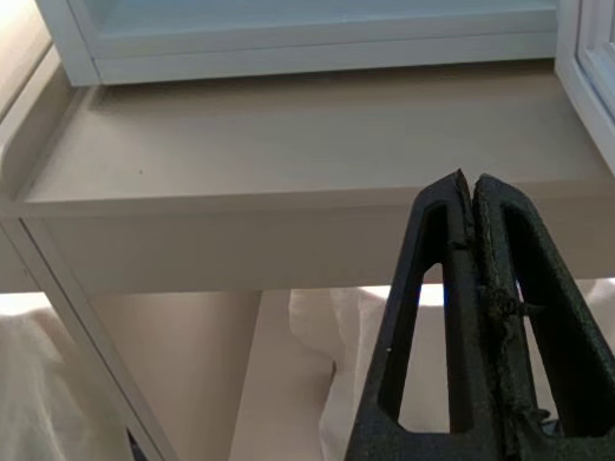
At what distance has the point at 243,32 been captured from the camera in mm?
546

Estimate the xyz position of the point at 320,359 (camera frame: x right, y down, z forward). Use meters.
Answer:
(0.019, 0.168, 1.000)

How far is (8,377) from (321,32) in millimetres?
559

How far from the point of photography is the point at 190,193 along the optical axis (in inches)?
19.91

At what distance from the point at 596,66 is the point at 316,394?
63.4 centimetres

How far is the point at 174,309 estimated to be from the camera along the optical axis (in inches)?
30.90

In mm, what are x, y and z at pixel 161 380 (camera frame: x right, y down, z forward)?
(-137, 143, 752)

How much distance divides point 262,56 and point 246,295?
504mm

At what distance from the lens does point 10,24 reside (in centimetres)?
71.1

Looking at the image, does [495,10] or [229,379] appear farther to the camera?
[229,379]

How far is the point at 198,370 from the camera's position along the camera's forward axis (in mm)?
848

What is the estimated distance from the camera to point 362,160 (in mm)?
500

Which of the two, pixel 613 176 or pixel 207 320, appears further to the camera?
pixel 207 320

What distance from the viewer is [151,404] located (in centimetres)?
73.9

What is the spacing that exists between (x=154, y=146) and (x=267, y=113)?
0.265 feet

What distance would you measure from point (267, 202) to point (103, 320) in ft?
0.721

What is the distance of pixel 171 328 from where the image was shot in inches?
30.62

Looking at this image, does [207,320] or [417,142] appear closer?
[417,142]

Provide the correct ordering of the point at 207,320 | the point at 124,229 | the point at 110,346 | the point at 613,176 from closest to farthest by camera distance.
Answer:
1. the point at 613,176
2. the point at 124,229
3. the point at 110,346
4. the point at 207,320

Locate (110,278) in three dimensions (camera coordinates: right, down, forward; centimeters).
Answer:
(-14.3, 3.6, 58.6)

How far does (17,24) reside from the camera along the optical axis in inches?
27.92

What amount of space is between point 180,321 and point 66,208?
0.291 meters

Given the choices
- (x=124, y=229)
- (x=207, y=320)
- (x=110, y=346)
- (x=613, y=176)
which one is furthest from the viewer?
(x=207, y=320)
